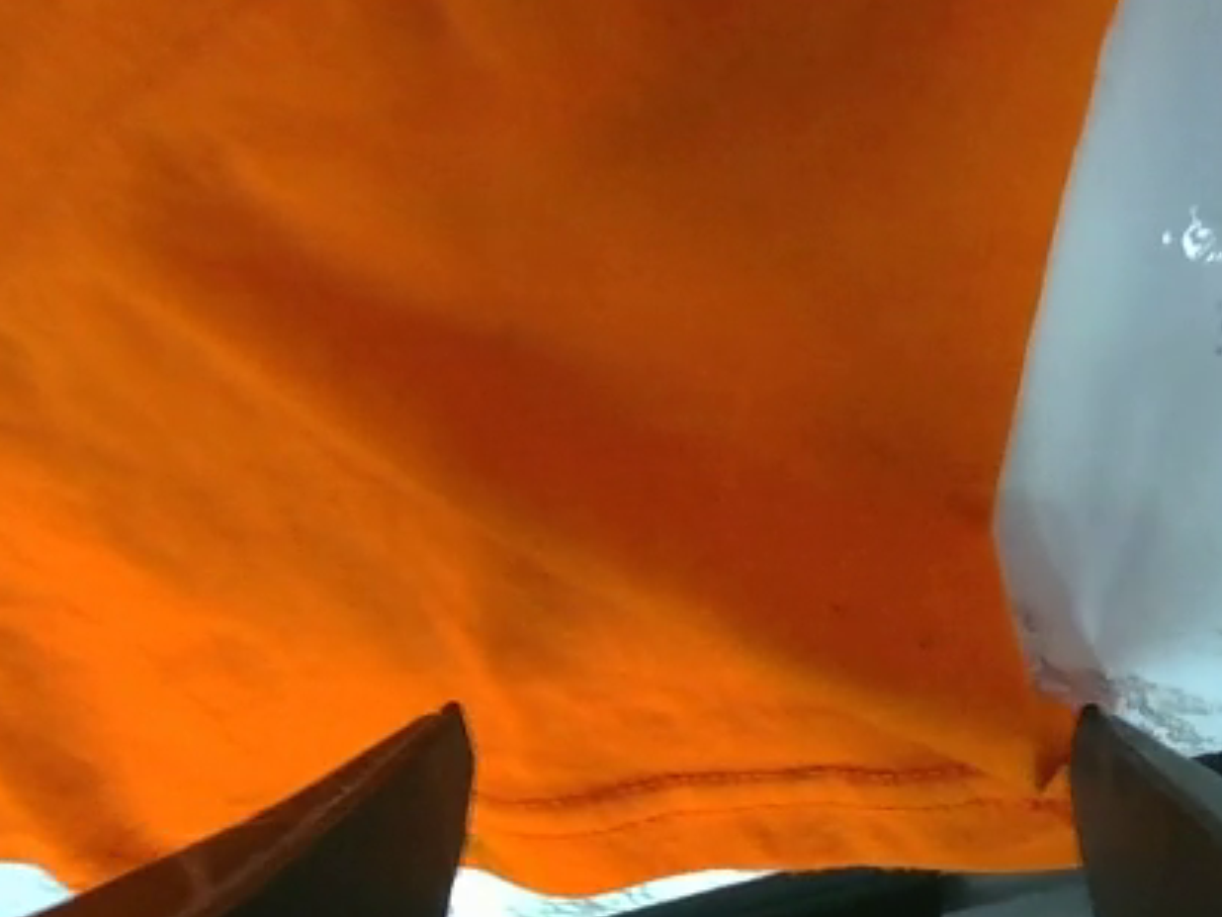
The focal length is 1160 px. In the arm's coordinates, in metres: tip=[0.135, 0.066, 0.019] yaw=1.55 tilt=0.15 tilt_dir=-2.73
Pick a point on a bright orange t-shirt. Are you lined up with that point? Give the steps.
Bright orange t-shirt: pixel (407, 289)
Spot straight below the gripper: (770, 677)
Gap right in the image ≈ -0.040 m
Gap up in the image ≈ 0.054 m
Image right, in the arm's axes = (cos(yaw), sin(yaw)) = (cos(1.55), sin(1.55)) = (0.021, 1.000)
Image up, in the arm's axes = (-sin(yaw), cos(yaw)) = (-1.000, 0.021)
Move = gap right · image right + gap up · image up = -0.040 · (0.021, 1.000) + 0.054 · (-1.000, 0.021) = (-0.055, -0.039) m
Goal = tip + move = (0.135, 0.066) + (-0.055, -0.039) = (0.080, 0.027) m
Distance to move = √((-0.055)² + (-0.039)²) = 0.067 m
Lined up (within 0.02 m)? 0.067 ≥ 0.02, so no
